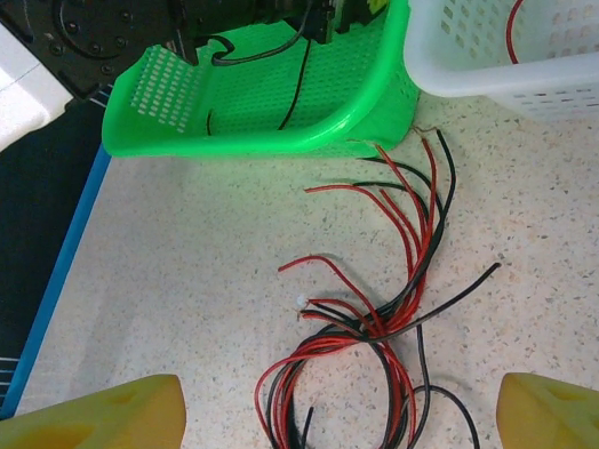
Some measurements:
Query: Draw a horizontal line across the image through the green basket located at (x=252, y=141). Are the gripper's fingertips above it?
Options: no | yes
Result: no
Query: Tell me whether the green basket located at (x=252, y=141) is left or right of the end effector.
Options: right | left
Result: left
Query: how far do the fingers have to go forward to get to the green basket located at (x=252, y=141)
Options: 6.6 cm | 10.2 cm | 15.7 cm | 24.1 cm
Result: 24.1 cm
